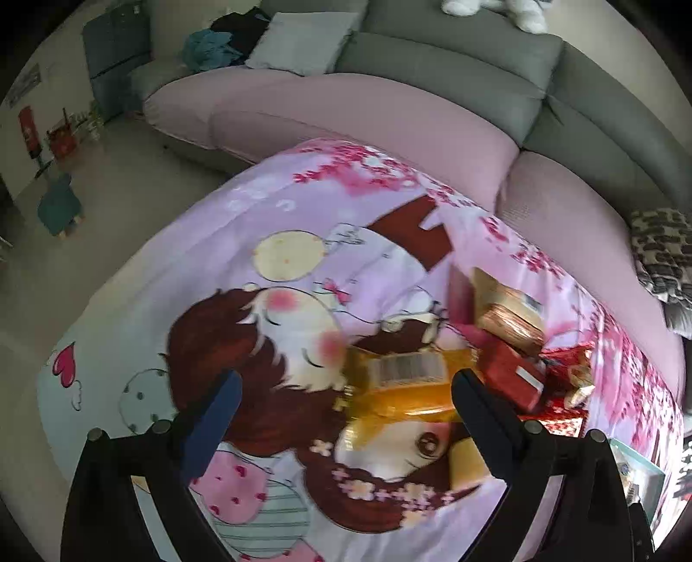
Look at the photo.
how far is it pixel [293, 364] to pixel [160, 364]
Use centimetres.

10.9 cm

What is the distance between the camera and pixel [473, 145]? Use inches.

18.4 in

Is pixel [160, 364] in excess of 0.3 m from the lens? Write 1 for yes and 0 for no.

0

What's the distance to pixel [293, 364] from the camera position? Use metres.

0.190 m

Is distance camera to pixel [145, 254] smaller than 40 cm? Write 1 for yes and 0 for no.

1

